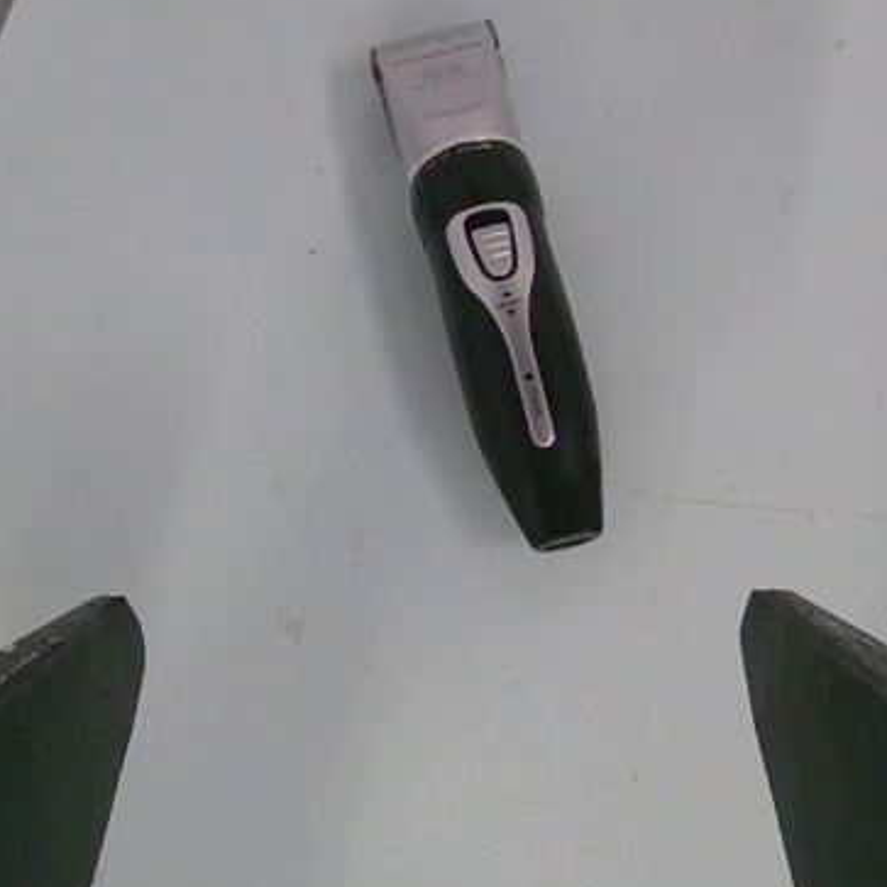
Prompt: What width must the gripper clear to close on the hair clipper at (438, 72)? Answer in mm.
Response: Around 36 mm

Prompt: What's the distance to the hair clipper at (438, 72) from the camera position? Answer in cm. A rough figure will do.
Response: Around 34 cm

